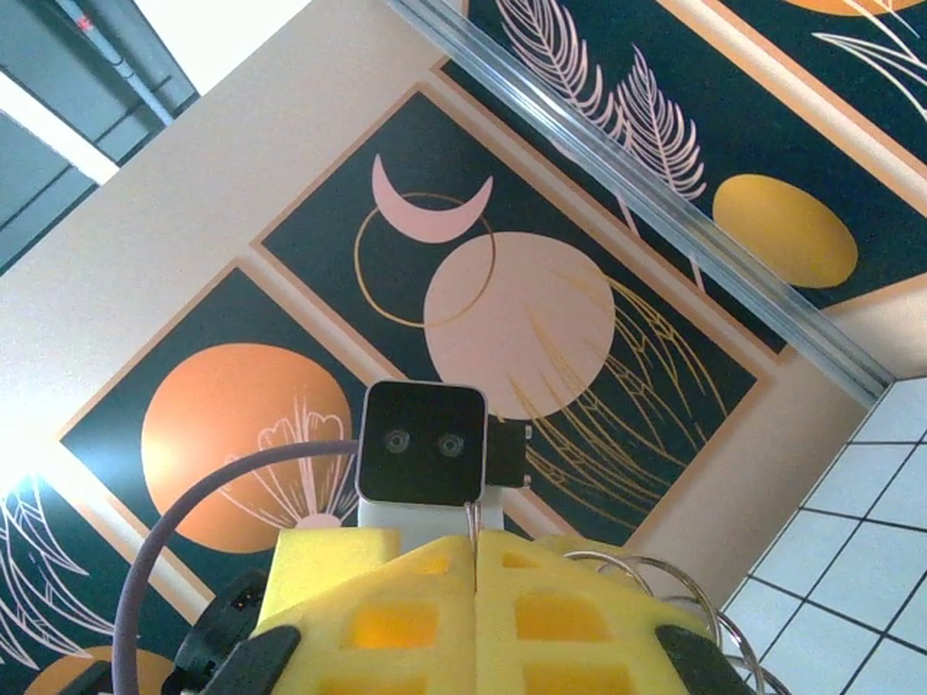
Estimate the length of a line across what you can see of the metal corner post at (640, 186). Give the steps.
Real size ≈ 4.7 cm
Edges: (628, 202), (652, 173)
Size in the image = √((652 − 628)² + (202 − 173)²) = 38 px
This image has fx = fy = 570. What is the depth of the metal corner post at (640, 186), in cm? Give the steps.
Distance = focal length × real size ÷ size in the image = 570 × 4.7 ÷ 38 = 70.5 cm
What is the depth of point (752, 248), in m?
0.729
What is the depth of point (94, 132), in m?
2.982
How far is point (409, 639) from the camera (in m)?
0.069
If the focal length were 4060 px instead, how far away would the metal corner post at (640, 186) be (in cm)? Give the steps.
Distance = focal length × real size ÷ size in the image = 4060 × 4.7 ÷ 38 = 502.2 cm
